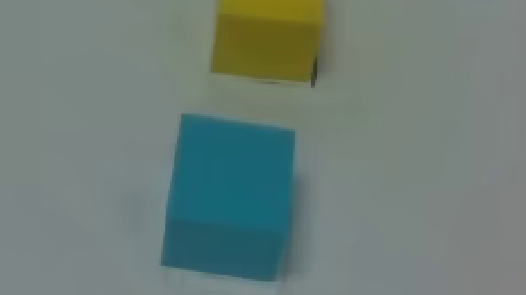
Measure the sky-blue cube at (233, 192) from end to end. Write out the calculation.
Actual span ≈ 5.2 cm
Edge pixels: (221, 273), (244, 123)
Span in pixels = √((244 - 221)² + (273 - 123)²) = 152 px
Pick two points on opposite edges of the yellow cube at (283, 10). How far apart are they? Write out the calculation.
Actual span ≈ 4.1 cm
Edge pixels: (218, 5), (325, 14)
Span in pixels = √((325 - 218)² + (14 - 5)²) = 107 px
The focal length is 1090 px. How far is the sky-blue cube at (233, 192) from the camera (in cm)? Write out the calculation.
Distance from the camera = focal length · actual span / span in pixels = 1090 · 5.2 / 152 = 37.3 cm
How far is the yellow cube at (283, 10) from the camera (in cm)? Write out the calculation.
Distance from the camera = focal length · actual span / span in pixels = 1090 · 4.1 / 107 = 41.8 cm
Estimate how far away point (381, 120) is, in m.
0.427
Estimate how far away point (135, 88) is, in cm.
42.9
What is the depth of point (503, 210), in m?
0.405
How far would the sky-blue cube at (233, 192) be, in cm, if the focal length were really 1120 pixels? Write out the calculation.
Distance from the camera = focal length · actual span / span in pixels = 1120 · 5.2 / 152 = 38.3 cm
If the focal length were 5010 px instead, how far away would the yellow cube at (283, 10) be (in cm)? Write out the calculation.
Distance from the camera = focal length · actual span / span in pixels = 5010 · 4.1 / 107 = 192.0 cm
